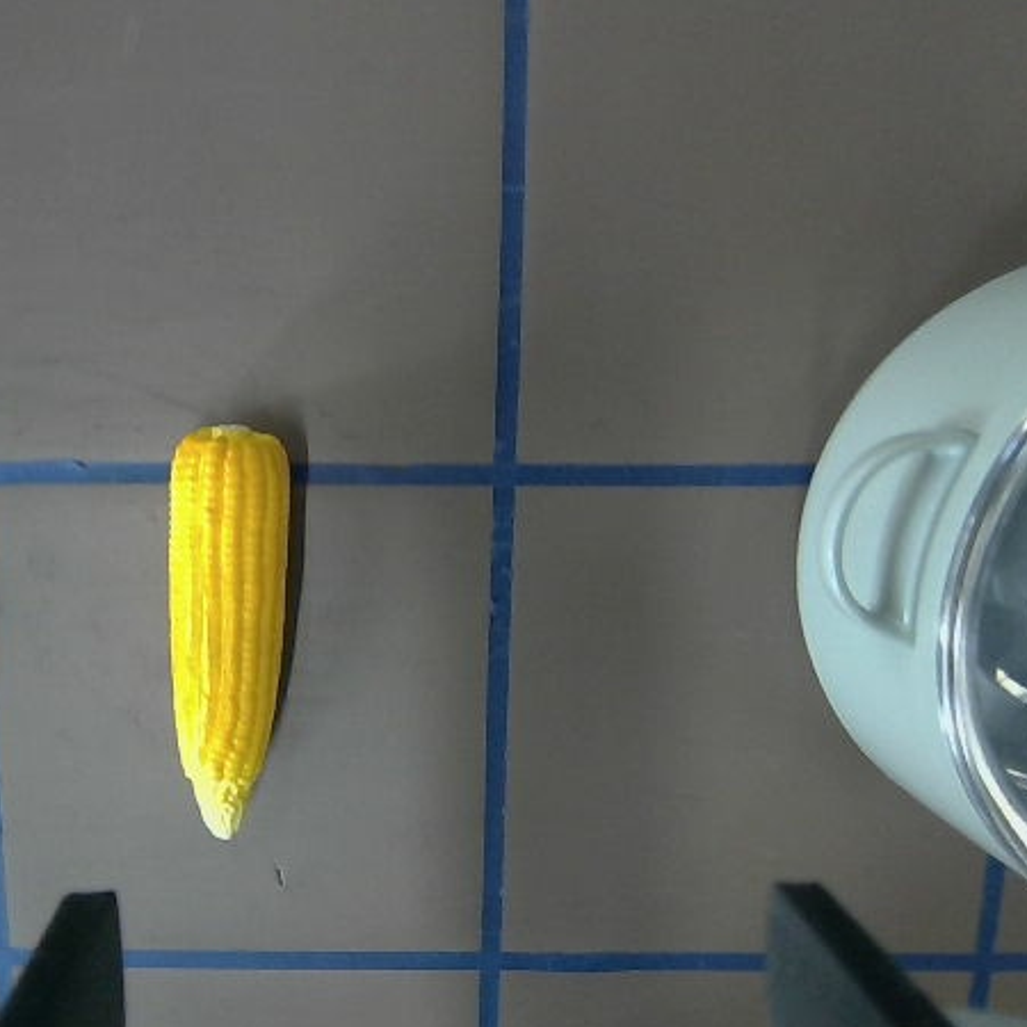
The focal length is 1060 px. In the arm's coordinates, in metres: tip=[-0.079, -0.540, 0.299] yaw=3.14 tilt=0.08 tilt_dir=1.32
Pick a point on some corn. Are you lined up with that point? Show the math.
Corn: at (227, 475)
Where the gripper would land: (395, 526)
Gap right in the image ≈ -0.068 m
Gap up in the image ≈ 0.030 m
Image right, in the arm's axes = (cos(yaw), sin(yaw)) = (cos(3.14), sin(3.14)) = (-1.000, 0.002)
Image up, in the arm's axes = (-sin(yaw), cos(yaw)) = (-0.002, -1.000)
Move = gap right × image right + gap up × image up = -0.068 × (-1.000, 0.002) + 0.030 × (-0.002, -1.000) = (0.068, -0.030) m
New position = tip + move = (-0.079, -0.540) + (0.068, -0.030) = (-0.011, -0.570) m
Length of the move = √(0.068² + (-0.030)²) = 0.074 m
Lined up (within 0.02 m)? 0.074 ≥ 0.02, so no
